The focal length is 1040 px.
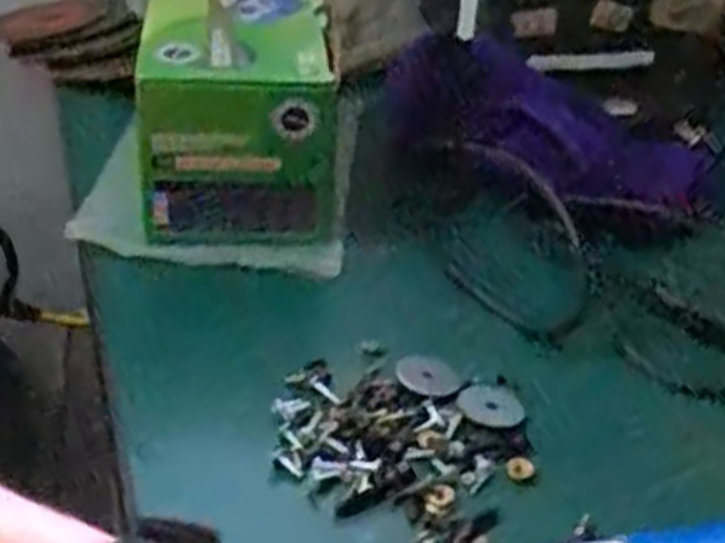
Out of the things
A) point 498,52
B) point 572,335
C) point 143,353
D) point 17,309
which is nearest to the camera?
point 572,335

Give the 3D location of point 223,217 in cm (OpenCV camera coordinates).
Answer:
(-7.3, -2.8, 54.1)

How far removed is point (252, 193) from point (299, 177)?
2.6 cm

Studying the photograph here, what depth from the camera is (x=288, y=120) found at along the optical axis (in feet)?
1.693

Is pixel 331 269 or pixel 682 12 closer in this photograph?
pixel 331 269

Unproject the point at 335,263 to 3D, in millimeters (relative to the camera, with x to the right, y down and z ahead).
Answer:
(-14, -4, 549)

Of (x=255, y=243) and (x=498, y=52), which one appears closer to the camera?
(x=255, y=243)

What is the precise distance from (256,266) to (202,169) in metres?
0.059

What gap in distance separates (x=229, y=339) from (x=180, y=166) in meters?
0.102

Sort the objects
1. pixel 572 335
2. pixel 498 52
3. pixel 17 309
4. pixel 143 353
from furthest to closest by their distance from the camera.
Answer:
1. pixel 17 309
2. pixel 498 52
3. pixel 143 353
4. pixel 572 335

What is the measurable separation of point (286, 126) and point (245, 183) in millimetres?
39

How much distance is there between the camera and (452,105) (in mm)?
639

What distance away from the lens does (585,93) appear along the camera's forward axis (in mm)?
672

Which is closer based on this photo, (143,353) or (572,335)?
(572,335)

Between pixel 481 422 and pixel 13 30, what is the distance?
42.7cm

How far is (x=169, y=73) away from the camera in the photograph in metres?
0.512

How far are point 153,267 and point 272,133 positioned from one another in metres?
0.098

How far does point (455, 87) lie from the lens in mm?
641

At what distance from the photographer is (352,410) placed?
17.83 inches

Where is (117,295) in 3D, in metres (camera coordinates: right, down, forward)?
(-0.132, 0.013, 0.554)

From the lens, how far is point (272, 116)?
51.4 cm

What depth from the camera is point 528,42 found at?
649 mm

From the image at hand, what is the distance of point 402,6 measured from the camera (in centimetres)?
73.3
